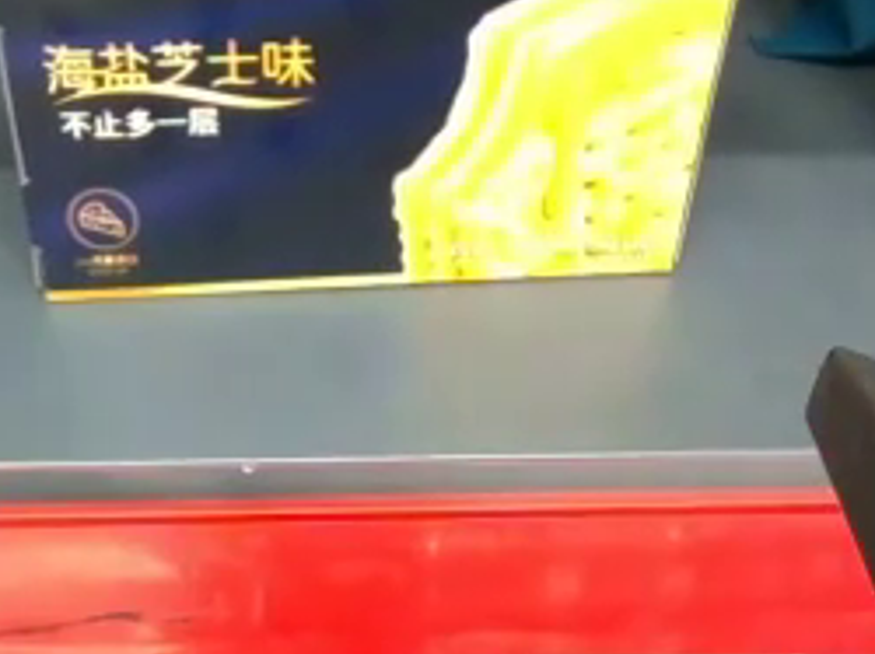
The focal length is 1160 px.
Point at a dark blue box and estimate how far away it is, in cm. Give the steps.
Pixel: (376, 50)
Opposite edges: (1, 55), (729, 24)
Span in the image = √((729 − 1)² + (55 − 24)²) = 729 px
True span ≈ 17.6 cm
Distance = focal length × true span ÷ span in the image = 1160 × 17.6 ÷ 729 = 28.0 cm
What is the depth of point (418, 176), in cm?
28.9
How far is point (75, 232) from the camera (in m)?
0.285
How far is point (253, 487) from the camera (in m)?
0.247
